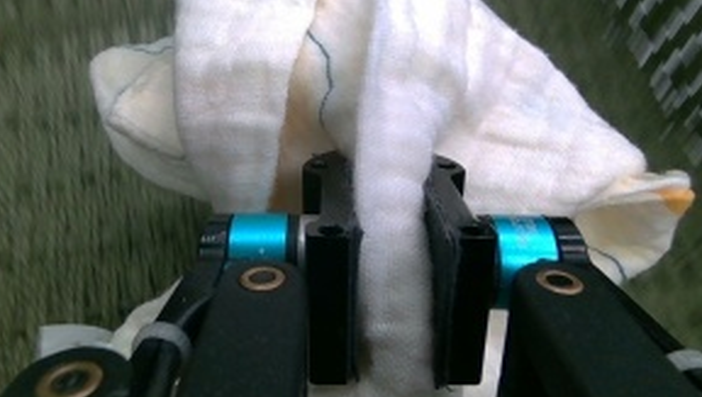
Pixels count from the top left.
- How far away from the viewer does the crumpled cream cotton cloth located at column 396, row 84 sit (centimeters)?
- 9.9 cm
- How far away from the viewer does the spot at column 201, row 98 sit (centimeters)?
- 10.6 cm
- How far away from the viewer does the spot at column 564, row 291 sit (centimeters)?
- 7.0 cm
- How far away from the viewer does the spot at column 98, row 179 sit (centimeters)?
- 17.4 cm
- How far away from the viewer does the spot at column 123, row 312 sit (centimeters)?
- 15.9 cm
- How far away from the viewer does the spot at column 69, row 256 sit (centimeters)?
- 16.4 cm
